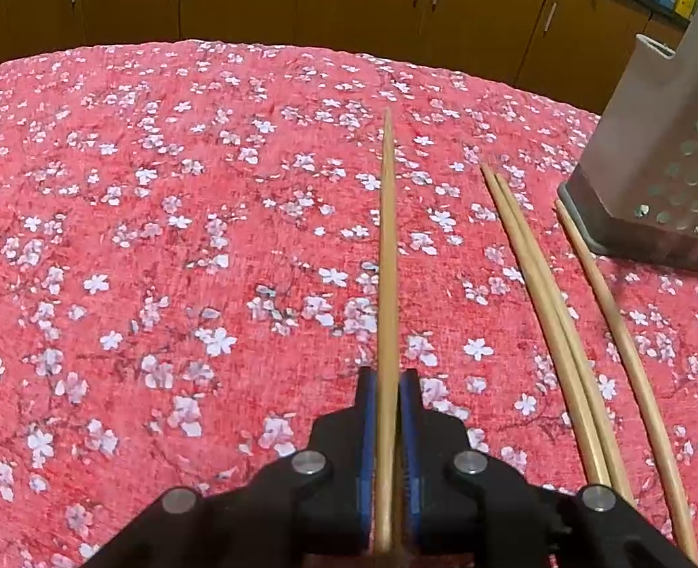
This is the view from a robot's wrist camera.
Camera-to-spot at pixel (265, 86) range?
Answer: 24.1 centimeters.
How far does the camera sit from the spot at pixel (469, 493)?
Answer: Approximately 6.7 centimeters.
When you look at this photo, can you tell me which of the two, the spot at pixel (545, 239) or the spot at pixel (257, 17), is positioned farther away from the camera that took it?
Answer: The farther one is the spot at pixel (257, 17).
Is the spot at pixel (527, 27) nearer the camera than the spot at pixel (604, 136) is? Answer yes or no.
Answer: no
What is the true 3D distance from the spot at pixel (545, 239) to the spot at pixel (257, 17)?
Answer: I'd say 123.5 centimeters.
